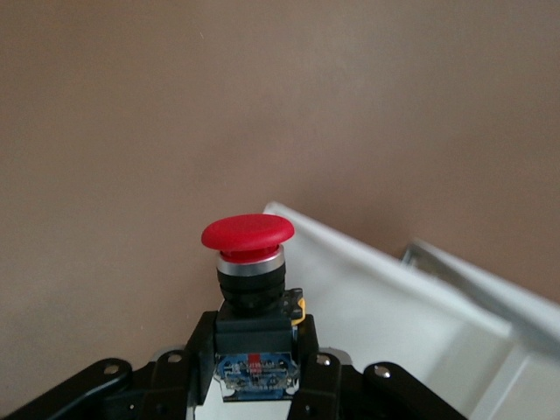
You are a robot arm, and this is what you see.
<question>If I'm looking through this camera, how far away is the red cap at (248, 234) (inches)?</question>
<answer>5.4</answer>
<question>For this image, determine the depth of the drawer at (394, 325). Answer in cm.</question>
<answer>28.1</answer>
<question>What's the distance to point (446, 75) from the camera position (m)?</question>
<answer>0.365</answer>
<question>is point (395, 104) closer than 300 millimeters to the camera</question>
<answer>No</answer>
